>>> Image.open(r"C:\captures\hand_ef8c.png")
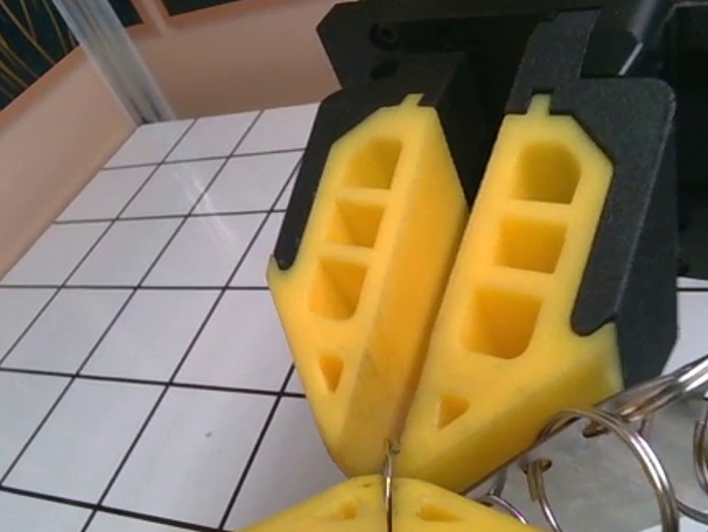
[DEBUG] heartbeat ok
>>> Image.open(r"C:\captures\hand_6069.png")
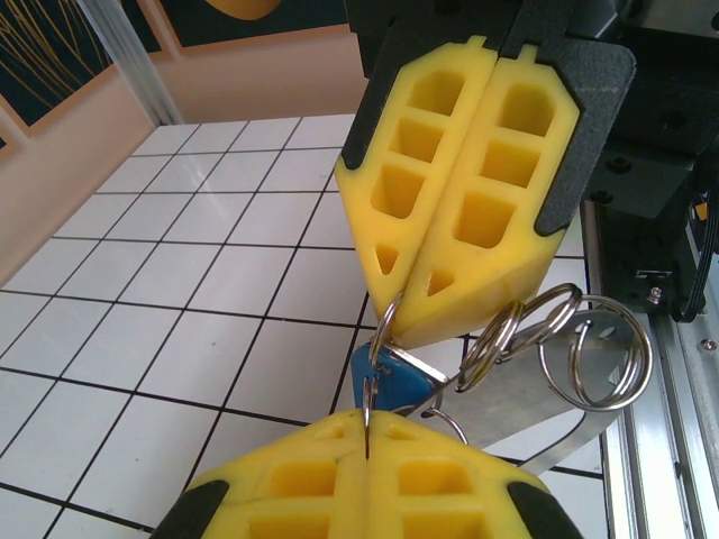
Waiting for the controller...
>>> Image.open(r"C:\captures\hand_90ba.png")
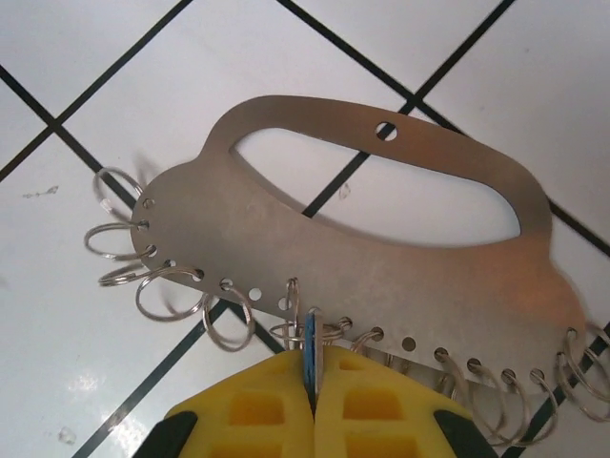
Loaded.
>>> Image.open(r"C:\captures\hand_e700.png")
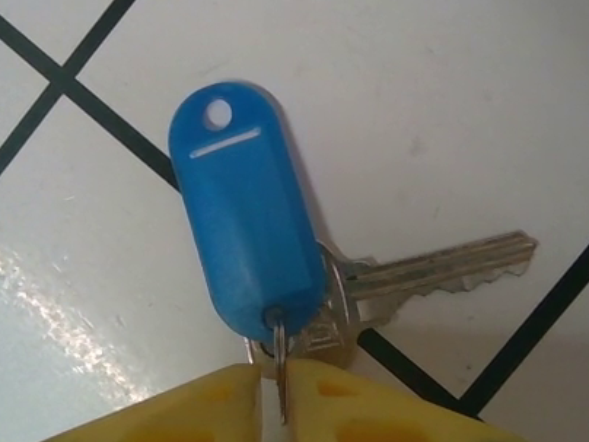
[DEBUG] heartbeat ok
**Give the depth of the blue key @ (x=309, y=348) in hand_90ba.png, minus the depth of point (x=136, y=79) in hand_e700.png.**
-32 millimetres

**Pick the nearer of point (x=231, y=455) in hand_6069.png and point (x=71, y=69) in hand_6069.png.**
point (x=231, y=455) in hand_6069.png

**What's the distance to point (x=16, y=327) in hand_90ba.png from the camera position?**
134 millimetres

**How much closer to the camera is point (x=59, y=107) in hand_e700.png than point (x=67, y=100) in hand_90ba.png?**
37 millimetres

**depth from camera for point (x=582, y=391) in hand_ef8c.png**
92 millimetres

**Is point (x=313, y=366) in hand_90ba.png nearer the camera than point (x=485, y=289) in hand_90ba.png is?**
yep

